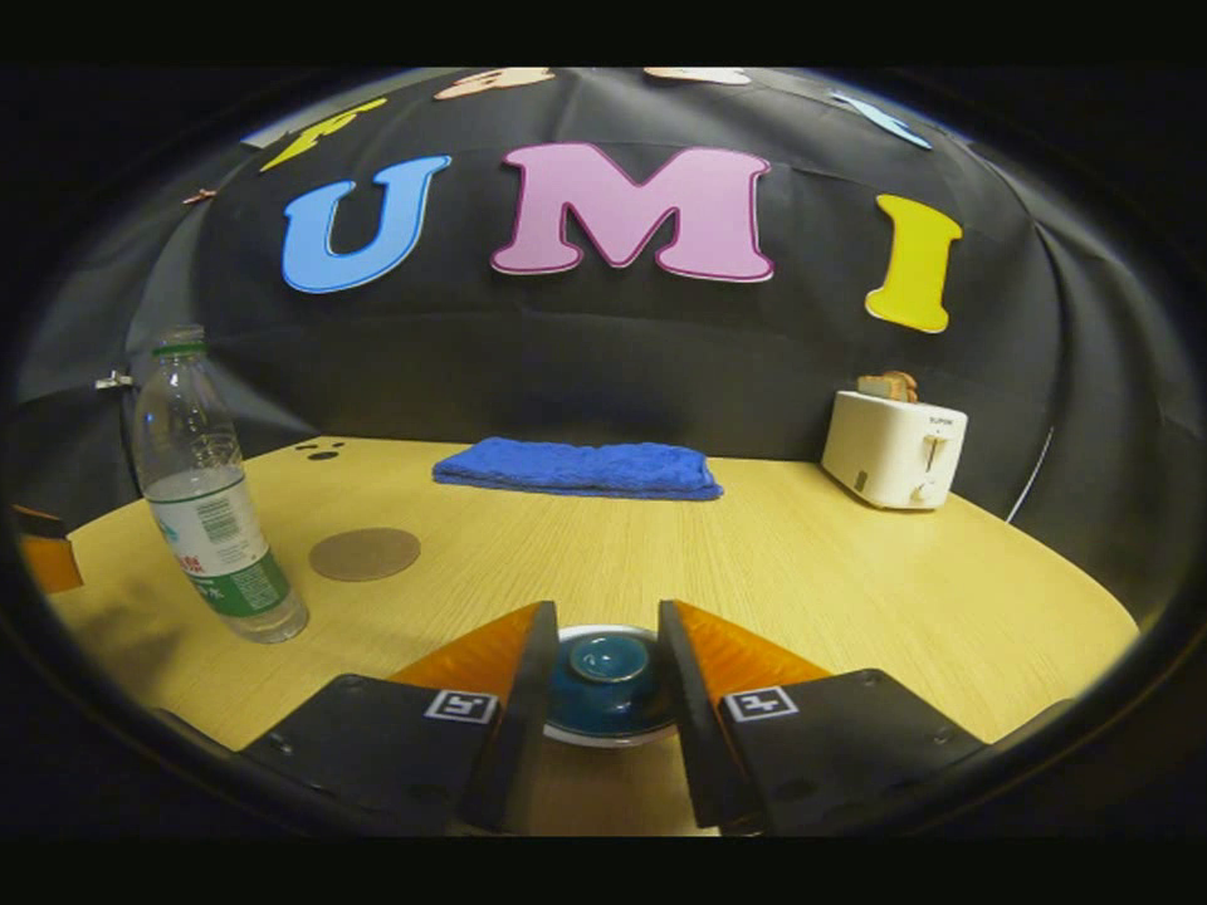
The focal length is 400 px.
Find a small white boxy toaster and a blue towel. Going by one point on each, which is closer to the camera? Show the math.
Small white boxy toaster: at (895, 438), depth ≈ 40.4 cm
Blue towel: at (633, 469), depth ≈ 52.7 cm
Depths: 40.4 < 52.7
Answer: small white boxy toaster
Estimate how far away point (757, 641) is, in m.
0.107
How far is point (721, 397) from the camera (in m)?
0.598
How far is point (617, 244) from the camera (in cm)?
49.7
